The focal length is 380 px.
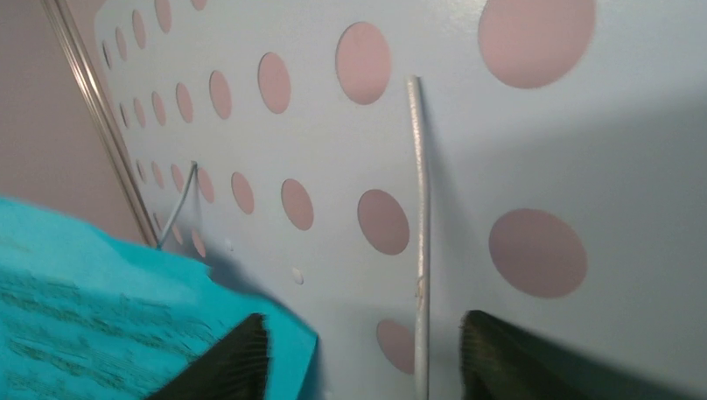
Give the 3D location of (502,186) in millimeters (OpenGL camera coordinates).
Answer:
(30, 3, -75)

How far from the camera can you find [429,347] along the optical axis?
0.10 m

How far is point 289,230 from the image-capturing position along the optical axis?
0.491 ft

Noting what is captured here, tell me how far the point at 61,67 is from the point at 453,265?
0.95 meters

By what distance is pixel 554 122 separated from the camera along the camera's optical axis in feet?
0.21

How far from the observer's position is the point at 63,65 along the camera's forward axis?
76.6 centimetres

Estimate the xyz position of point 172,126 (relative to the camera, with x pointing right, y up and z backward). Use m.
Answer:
(-0.101, 0.041, -0.211)

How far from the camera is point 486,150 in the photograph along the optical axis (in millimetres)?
76

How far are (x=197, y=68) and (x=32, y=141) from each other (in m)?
0.77

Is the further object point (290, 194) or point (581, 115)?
point (290, 194)

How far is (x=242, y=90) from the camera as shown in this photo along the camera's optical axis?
0.470 feet

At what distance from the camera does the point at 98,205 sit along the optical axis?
810 millimetres

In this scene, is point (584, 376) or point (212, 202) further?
point (212, 202)

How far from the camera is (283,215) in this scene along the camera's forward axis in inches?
5.87

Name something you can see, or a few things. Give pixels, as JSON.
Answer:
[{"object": "thin wire page holder", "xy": [423, 235]}]

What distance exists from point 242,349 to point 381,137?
0.193ft
